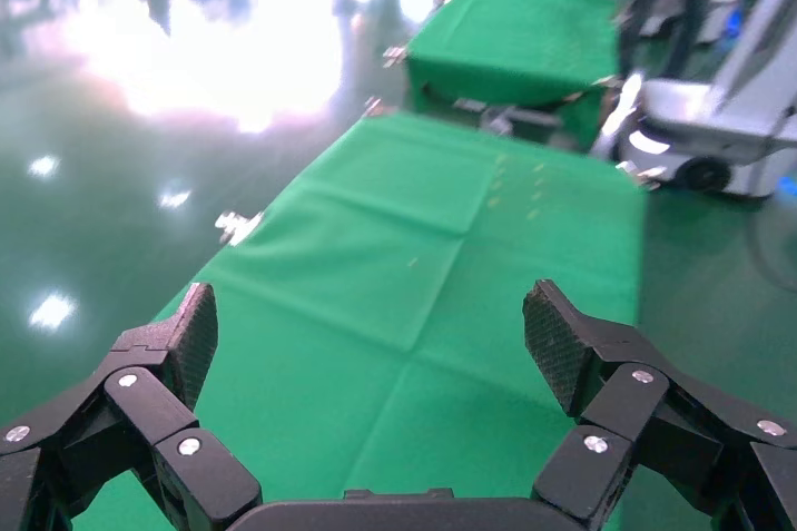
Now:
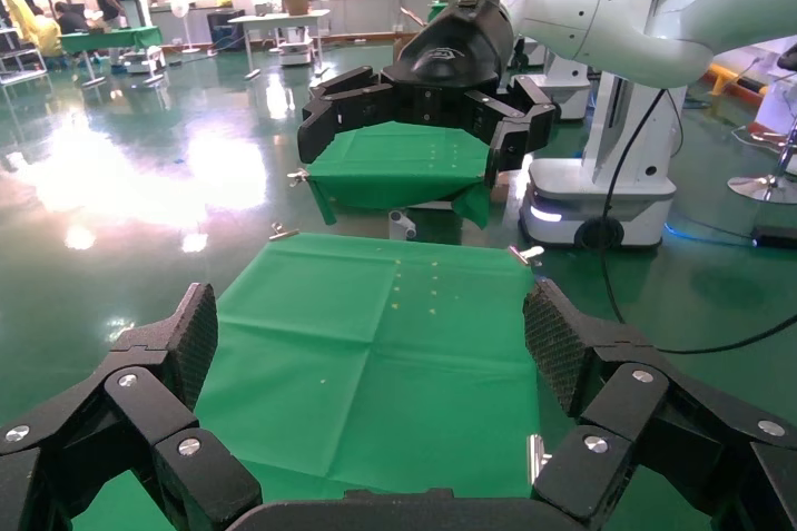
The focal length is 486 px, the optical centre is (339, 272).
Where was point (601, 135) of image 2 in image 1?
[744, 59]
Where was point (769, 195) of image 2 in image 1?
out of view
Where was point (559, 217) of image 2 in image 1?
[663, 148]
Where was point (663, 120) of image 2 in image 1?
out of view
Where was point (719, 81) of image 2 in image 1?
out of view
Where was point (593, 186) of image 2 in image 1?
[715, 119]
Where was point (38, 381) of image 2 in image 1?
[110, 226]
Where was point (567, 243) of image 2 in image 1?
[665, 178]
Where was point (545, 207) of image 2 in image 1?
[650, 136]
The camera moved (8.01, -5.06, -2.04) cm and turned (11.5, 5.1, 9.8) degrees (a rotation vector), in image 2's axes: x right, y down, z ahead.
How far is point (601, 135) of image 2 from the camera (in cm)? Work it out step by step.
Match in image 1: (744, 59)
Lens distortion: small
With the camera's turn undone = (744, 59) rotated by (-11.5, -5.1, -9.8) degrees = (623, 123)
Parallax in x = 623 − 601 = 22 px
Pixels from centre = 623 − 339 = 284 px
Depth = (focal length × move right − pixels from centre × move ahead) ÷ parallax = (486 × 8.01 − 284 × (-2.04)) ÷ 22 = (3892.86 − (-579.36)) ÷ 22 = 4472.22 ÷ 22 = 203.3 cm
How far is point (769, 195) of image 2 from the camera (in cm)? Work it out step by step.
Match in image 1: out of view, so can't triangulate
Estimated depth ≈ 252.9 cm
